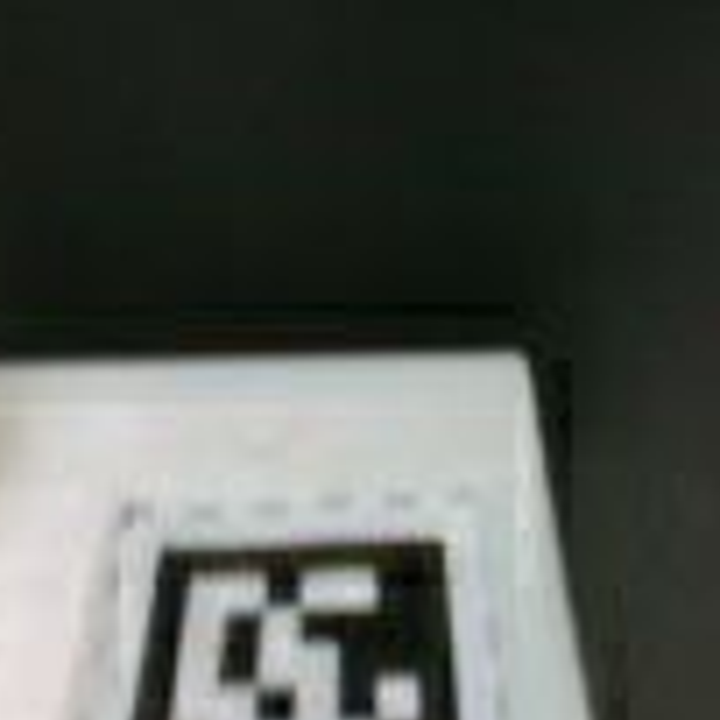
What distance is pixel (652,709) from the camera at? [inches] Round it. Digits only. 4
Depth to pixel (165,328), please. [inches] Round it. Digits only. 4
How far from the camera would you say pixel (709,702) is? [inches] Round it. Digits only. 4
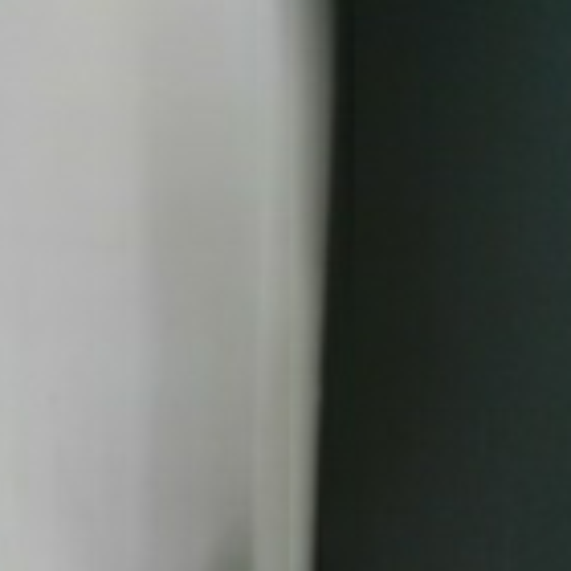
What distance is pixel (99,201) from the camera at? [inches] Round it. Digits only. 5
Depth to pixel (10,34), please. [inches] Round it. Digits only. 5
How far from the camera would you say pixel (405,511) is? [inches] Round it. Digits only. 8
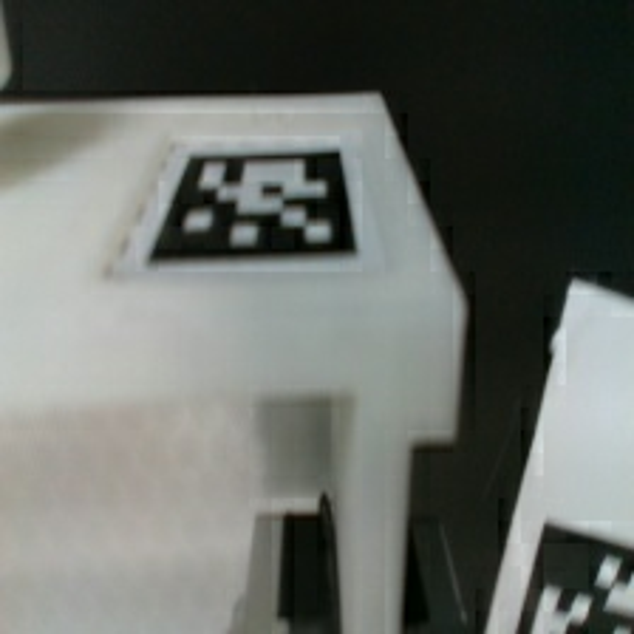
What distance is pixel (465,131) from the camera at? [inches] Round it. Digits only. 5
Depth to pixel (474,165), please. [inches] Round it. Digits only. 5
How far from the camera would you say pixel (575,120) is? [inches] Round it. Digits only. 5
